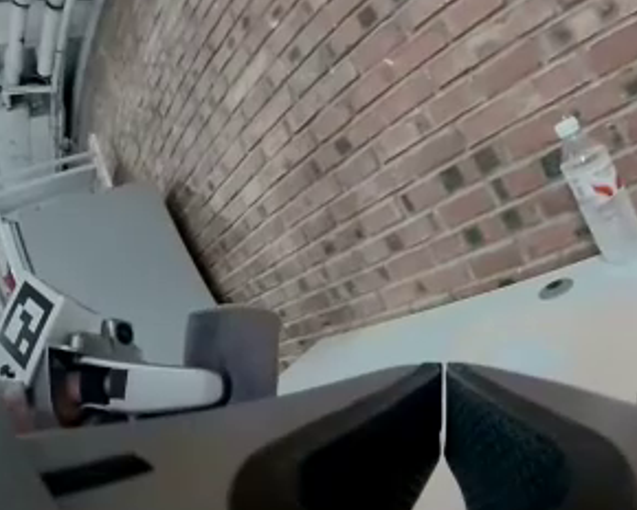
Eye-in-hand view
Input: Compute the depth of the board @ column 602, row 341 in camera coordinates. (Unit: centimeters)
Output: 27.2
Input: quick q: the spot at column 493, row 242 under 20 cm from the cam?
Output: no
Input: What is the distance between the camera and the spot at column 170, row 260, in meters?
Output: 1.224
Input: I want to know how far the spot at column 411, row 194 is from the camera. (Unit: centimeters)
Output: 63.0
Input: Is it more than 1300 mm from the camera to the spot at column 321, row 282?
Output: no
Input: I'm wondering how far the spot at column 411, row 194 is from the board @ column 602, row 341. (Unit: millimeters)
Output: 440
